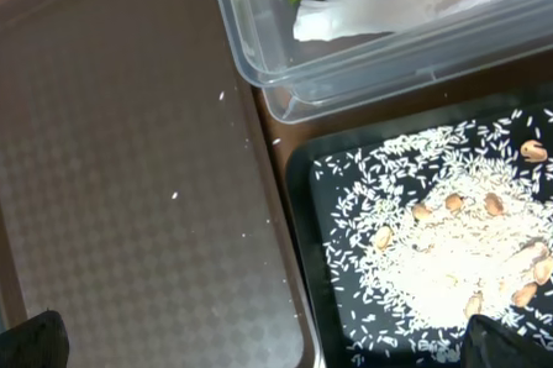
* **the white scrap target offset from the gripper tips:** 0.06 m right, 0.07 m up, 0.24 m forward
* **the dark brown serving tray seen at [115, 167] left-right relation to gripper:** left
* **tool tip to the dark brown serving tray along axis:** 0.27 m
